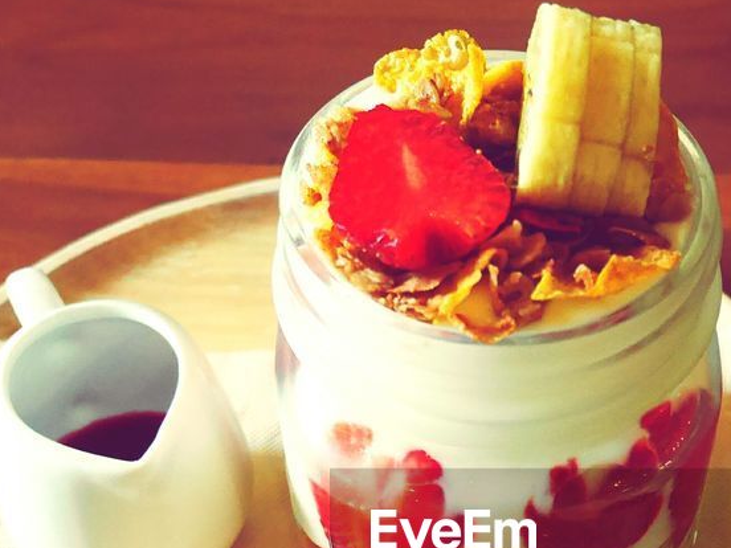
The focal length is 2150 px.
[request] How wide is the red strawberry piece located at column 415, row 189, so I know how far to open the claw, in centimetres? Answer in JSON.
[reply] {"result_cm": 2.9}
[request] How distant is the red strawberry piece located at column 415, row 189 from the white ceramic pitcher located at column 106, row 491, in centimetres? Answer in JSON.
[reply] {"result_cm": 8.6}
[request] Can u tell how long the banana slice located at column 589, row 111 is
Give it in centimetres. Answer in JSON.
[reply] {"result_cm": 3.3}
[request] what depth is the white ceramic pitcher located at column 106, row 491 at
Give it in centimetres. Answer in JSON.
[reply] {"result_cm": 39.5}
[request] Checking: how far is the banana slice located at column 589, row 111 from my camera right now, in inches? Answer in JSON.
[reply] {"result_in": 14.1}
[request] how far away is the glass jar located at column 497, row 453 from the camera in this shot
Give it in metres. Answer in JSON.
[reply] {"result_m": 0.375}
